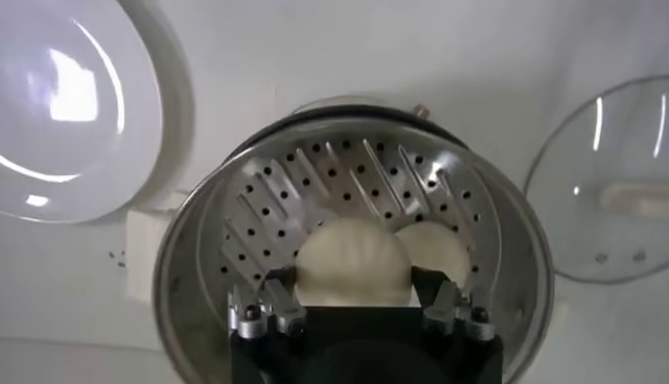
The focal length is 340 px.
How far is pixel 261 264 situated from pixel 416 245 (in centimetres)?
14.5

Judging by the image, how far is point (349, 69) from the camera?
1.309 feet

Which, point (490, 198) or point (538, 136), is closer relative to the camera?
point (490, 198)

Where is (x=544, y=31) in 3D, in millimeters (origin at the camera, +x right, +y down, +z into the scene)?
(234, -184, 387)

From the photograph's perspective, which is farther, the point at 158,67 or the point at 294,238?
the point at 158,67

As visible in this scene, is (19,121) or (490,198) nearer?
(490,198)

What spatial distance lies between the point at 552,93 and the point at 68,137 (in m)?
0.594

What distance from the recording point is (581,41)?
1.281ft

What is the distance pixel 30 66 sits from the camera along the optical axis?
388mm

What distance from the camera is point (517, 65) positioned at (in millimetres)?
399

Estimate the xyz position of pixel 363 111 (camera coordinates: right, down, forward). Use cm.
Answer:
(1.7, -5.6, 23.2)

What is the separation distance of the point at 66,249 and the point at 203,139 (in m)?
0.266

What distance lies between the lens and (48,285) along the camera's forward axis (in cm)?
50.0

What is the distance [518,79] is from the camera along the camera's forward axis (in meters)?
0.405

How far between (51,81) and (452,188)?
0.461m

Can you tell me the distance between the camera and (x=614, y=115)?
0.418 meters

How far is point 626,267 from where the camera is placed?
49.2cm

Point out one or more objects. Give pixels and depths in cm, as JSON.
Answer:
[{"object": "steamer", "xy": [262, 199], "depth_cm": 30.1}]
